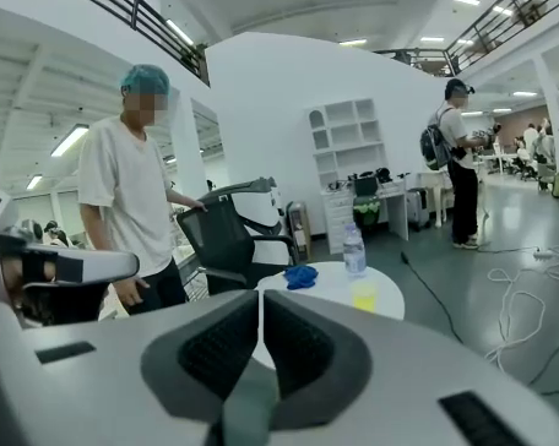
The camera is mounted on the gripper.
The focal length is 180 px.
> Give me the depth of point (x=278, y=42). I need it in m. Answer in JSON.
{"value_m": 2.1}
> Point to the yellow cup, then give the depth in m. Answer in JSON.
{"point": [364, 297], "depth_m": 0.4}
